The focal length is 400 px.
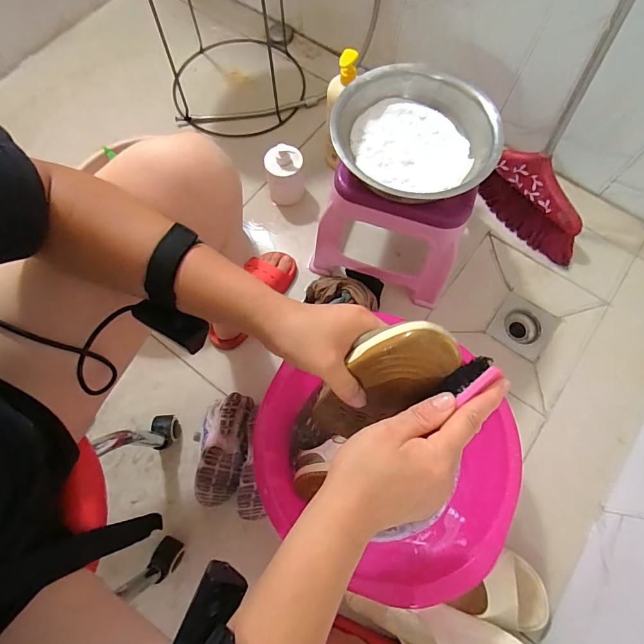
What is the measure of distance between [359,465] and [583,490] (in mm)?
727

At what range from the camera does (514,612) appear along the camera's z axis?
1.973ft

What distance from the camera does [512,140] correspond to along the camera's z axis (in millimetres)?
975

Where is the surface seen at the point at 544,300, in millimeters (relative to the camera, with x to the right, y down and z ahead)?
(487, -46, 865)

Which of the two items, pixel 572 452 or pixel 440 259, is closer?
pixel 440 259

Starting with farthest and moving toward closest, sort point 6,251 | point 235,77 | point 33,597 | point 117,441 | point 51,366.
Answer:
point 235,77
point 117,441
point 51,366
point 33,597
point 6,251

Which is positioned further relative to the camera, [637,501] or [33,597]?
[637,501]

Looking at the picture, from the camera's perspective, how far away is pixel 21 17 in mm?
1068

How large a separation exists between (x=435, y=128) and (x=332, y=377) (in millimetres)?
530

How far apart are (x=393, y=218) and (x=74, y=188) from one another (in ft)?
1.538

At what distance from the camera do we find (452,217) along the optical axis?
629mm

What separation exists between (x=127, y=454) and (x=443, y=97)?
33.17 inches

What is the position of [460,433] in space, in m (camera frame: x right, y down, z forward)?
(0.099, 0.079, 0.283)

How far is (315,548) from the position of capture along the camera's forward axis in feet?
0.854

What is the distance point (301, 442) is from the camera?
735 millimetres

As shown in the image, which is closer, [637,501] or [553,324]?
[637,501]

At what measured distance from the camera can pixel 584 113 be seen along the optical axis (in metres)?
0.814

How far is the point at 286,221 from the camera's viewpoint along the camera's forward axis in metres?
0.929

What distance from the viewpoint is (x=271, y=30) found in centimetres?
109.5

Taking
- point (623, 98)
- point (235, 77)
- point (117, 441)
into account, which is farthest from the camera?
point (235, 77)

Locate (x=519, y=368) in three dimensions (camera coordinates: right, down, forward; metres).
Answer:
(0.410, 0.096, 0.824)

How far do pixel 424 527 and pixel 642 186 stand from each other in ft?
2.803

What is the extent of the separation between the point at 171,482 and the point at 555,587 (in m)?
0.734
